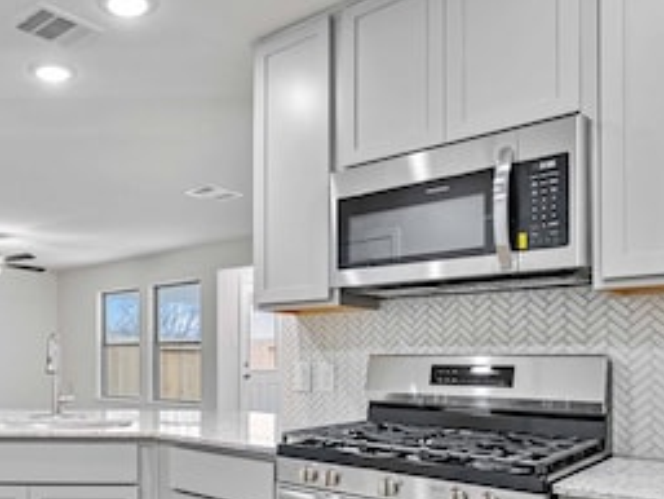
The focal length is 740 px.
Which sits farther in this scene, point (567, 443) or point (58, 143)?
point (58, 143)

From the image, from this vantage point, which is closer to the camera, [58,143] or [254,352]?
[58,143]

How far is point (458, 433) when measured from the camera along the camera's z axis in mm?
2431

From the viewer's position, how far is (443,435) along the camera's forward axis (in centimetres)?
238

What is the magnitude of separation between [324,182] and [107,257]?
609cm

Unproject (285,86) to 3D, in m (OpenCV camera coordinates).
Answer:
(-0.20, -0.58, 2.84)

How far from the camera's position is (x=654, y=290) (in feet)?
7.45

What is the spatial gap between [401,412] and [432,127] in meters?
0.94

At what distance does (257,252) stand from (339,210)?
39 centimetres

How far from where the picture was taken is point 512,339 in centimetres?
253

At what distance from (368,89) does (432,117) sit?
0.90ft

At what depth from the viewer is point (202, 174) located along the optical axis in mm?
4931

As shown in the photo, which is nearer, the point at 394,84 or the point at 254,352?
the point at 394,84

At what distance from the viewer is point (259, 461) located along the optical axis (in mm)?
2322

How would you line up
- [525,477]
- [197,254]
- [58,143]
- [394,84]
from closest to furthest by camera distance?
1. [525,477]
2. [394,84]
3. [58,143]
4. [197,254]

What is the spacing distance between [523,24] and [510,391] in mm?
1070

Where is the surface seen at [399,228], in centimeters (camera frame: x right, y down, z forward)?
(19, -5, 249)

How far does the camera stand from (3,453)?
8.26 feet

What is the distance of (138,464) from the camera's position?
2616 millimetres

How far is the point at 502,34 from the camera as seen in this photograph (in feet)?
7.85

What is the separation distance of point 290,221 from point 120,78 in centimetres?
111

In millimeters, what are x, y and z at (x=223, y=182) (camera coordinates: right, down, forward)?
(-777, -456, 5170)

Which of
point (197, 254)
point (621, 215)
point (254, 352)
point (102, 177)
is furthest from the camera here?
point (197, 254)
